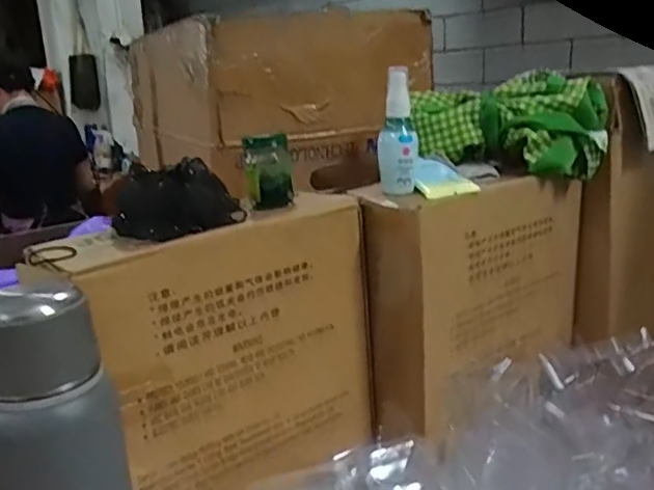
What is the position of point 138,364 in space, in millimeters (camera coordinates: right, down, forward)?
(-144, 92, 483)

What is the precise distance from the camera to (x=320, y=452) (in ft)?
2.023

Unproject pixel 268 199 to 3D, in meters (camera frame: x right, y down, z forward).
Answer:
(-0.055, -0.042, 0.592)

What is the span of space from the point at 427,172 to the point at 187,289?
0.909 ft

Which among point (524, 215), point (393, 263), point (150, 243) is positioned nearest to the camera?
point (150, 243)

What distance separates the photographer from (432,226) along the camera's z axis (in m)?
0.585

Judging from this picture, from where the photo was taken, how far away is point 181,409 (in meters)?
0.518

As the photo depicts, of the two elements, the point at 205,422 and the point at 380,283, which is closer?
the point at 205,422

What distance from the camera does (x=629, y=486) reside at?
1.728 feet

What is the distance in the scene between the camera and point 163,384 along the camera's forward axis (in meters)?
0.502

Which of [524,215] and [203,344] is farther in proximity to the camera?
[524,215]

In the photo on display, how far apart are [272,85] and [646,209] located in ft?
1.578

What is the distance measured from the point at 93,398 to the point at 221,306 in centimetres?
15.8

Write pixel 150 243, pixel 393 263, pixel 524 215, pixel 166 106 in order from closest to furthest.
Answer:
pixel 150 243 → pixel 393 263 → pixel 524 215 → pixel 166 106

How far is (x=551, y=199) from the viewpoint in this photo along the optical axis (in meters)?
0.712

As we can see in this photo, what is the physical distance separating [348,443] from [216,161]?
1.246 ft

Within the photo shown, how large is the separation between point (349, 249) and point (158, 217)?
0.601 ft

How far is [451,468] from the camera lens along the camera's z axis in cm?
61.2

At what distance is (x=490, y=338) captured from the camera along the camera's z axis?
679 mm

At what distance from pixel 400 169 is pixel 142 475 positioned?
0.356 metres

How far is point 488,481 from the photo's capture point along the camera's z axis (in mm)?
597

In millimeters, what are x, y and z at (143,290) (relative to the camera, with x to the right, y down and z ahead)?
(-138, 34, 475)

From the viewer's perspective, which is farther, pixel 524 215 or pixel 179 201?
pixel 524 215
